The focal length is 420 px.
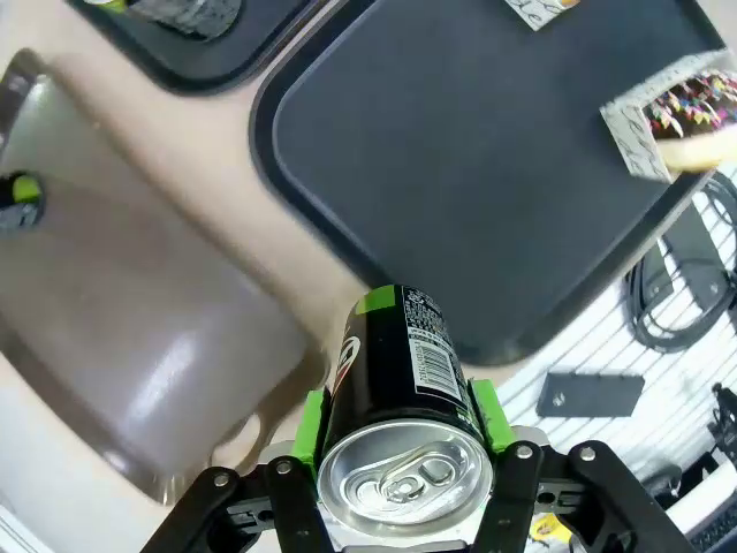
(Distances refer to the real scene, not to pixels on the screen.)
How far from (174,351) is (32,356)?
0.201 meters

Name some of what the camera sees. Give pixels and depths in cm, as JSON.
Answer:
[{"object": "sprinkled donut box", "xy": [681, 112], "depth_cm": 18.2}]

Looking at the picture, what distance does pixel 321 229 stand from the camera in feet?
0.917

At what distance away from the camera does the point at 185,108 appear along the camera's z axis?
0.263 m

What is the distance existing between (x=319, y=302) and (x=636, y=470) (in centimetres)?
60.2

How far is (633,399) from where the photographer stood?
0.473 metres

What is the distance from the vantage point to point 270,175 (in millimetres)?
269

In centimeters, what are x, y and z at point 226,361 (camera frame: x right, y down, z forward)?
(-11.5, 6.4, 32.2)

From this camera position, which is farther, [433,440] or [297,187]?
[297,187]

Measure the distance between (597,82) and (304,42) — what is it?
20.2cm

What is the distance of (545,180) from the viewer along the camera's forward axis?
26.4cm

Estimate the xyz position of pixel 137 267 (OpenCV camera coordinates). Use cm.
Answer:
(-18.6, -1.1, 30.1)

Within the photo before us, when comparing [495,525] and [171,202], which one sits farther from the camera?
[171,202]

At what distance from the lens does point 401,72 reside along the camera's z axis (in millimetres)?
247

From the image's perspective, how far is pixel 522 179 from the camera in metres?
0.265

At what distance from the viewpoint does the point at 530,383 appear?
1.592 feet

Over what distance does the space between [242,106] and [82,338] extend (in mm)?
261

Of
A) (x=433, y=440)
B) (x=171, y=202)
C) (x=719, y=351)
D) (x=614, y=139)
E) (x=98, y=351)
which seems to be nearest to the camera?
(x=433, y=440)
